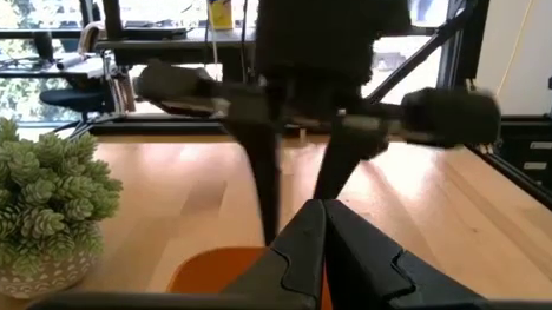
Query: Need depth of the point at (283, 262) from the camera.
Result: 6.9 cm.
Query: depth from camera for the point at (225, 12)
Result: 124.4 cm.
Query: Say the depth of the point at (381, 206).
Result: 48.9 cm.
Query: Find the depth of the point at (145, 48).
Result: 106.3 cm.
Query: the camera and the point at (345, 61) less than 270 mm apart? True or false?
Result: True.
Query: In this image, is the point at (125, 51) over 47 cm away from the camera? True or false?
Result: True.
